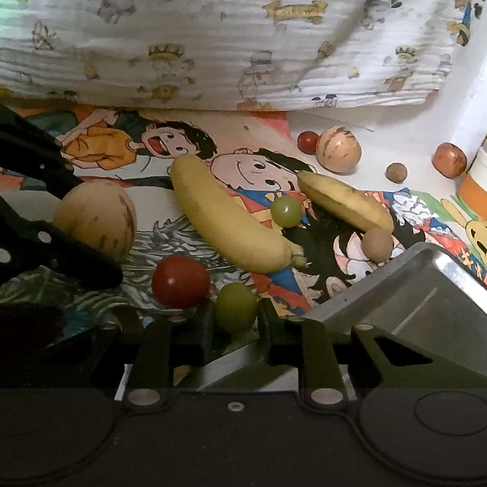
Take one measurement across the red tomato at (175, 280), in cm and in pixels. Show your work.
Physical span: about 3.2 cm
Endpoints: (152, 278), (211, 284)
Span in pixels = sqrt((211 - 152)^2 + (284 - 278)^2) = 59 px
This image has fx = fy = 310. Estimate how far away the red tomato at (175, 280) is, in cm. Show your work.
Distance from the camera = focal length * physical span / span in pixels = 310 * 3.2 / 59 = 16.8 cm
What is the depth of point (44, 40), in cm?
22.4
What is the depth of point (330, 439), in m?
0.04
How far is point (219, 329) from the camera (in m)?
0.17
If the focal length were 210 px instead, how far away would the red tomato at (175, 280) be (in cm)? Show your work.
Distance from the camera = focal length * physical span / span in pixels = 210 * 3.2 / 59 = 11.4 cm
